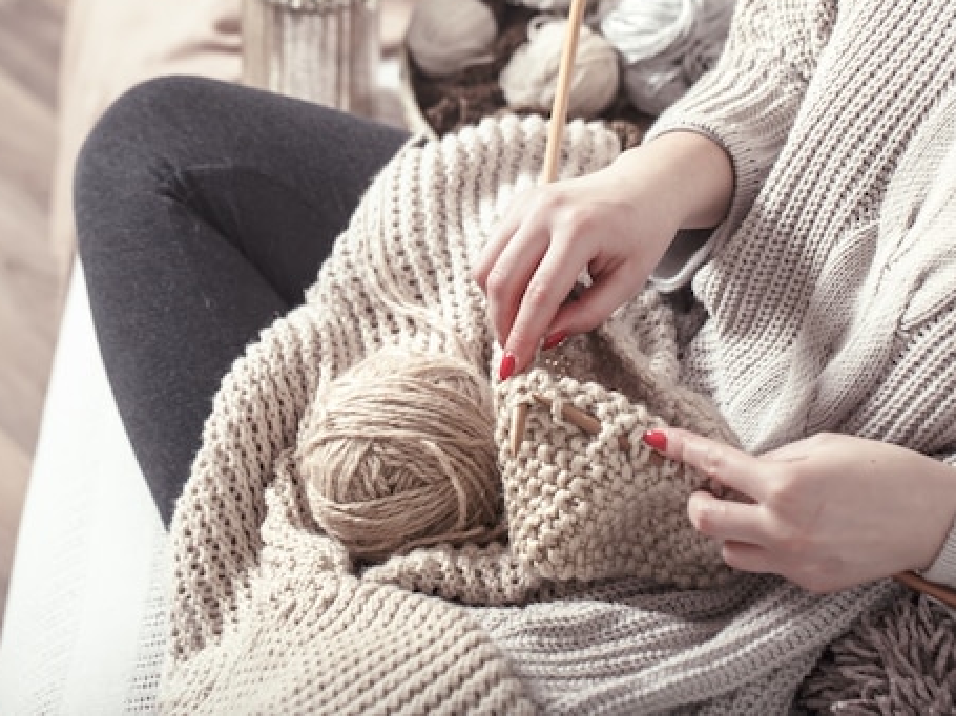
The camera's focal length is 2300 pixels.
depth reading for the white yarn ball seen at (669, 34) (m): 1.7
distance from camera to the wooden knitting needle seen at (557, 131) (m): 1.2
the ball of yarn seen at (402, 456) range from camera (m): 1.2
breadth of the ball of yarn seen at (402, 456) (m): 0.1
